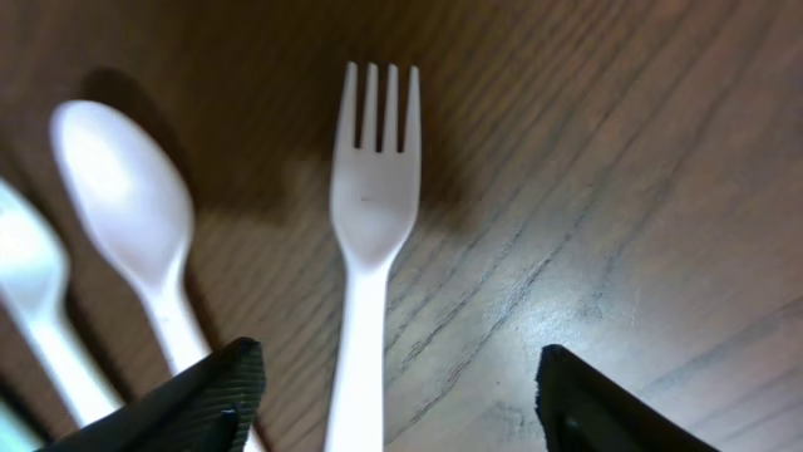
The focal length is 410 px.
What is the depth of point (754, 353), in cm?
13.7
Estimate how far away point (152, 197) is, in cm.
12.1
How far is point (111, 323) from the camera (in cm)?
13.7
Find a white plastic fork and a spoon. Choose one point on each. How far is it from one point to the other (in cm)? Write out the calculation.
White plastic fork: at (374, 176), depth ≈ 12.2 cm
Spoon: at (127, 190), depth ≈ 12.0 cm
Offset across the image ≈ 7.4 cm
Depth offset = 12.2 − 12.0 = 0.2 cm
Distance = √(offset across the image² + depth offset²) = √(7.4² + 0.2²) = 7.4 cm
